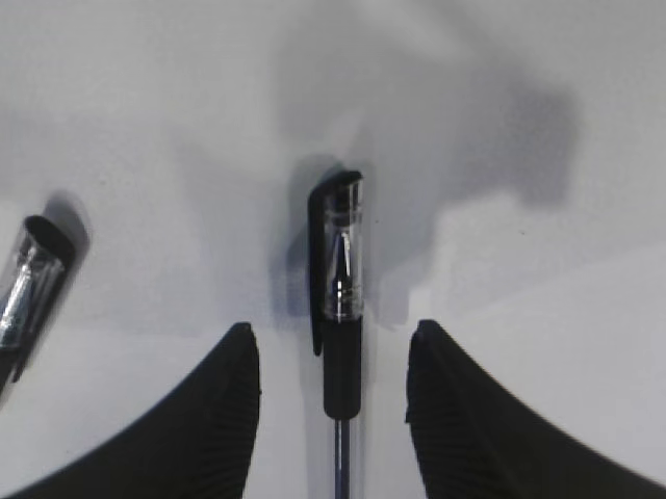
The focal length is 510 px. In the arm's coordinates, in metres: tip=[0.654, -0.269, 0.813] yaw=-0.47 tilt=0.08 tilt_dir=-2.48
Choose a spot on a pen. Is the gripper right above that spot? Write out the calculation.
Pen: at (340, 301)
Spot straight below the gripper: (330, 314)
Error right in the image ≈ 0.002 m
Error up in the image ≈ 0.003 m
Image right, in the arm's axes = (cos(yaw), sin(yaw)) = (cos(-0.47), sin(-0.47)) = (0.892, -0.453)
Image up, in the arm's axes = (-sin(yaw), cos(yaw)) = (0.453, 0.892)
Move = error right × image right + error up × image up = 0.002 × (0.892, -0.453) + 0.003 × (0.453, 0.892) = (0.003, 0.002) m
Target = tip + move = (0.654, -0.269) + (0.003, 0.002) = (0.657, -0.267) m
Distance to move = √(0.003² + 0.002²) = 0.004 m
Lined up (within 0.02 m)? 0.004 < 0.02, so yes
